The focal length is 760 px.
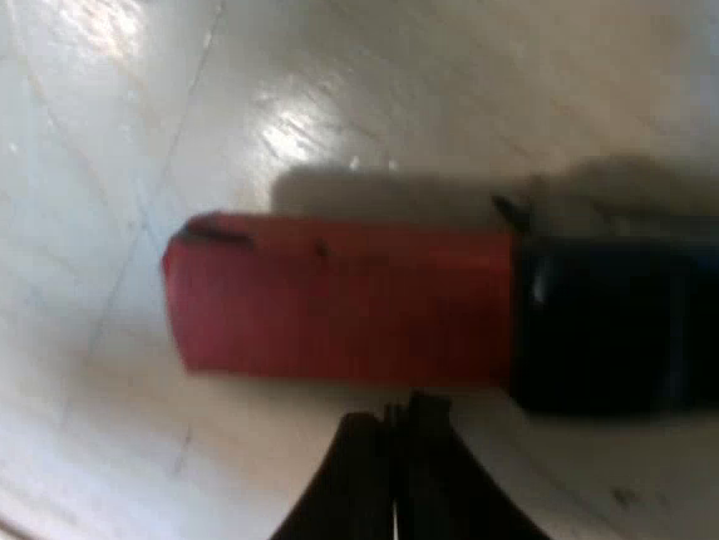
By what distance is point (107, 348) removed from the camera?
13.9 cm

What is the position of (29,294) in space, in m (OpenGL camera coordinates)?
(-0.059, -0.004, -0.139)

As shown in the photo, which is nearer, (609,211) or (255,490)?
(609,211)

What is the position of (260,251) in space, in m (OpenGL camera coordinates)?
(-0.013, 0.002, -0.101)

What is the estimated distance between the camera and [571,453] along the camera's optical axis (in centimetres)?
12.4

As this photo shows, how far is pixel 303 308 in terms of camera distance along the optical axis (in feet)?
0.330

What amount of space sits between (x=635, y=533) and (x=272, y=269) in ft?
0.249

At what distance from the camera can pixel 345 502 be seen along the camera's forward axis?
0.083 m

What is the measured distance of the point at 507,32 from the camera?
0.343 ft

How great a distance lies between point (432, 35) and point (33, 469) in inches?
4.44

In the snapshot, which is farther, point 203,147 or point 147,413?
point 147,413

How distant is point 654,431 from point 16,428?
117 mm

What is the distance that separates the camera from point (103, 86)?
4.80 inches

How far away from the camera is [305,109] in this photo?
0.378ft

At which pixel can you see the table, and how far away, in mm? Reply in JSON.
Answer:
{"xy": [469, 75], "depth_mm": 108}

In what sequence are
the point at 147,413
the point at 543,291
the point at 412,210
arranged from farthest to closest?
the point at 147,413 → the point at 412,210 → the point at 543,291

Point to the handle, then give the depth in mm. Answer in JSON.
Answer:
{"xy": [344, 299], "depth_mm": 99}

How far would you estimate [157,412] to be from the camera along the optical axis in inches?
5.55
